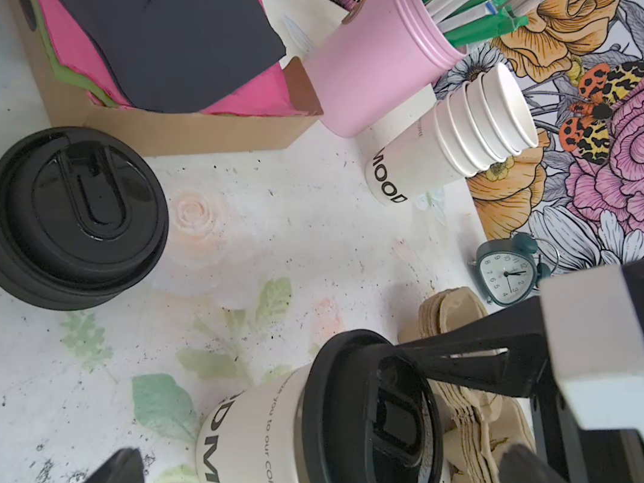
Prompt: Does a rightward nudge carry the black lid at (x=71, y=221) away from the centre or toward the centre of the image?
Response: toward the centre

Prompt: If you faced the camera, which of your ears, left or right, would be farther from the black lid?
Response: left

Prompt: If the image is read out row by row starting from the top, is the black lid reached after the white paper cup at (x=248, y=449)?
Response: no

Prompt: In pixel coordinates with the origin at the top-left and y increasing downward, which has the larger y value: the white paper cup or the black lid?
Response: the white paper cup

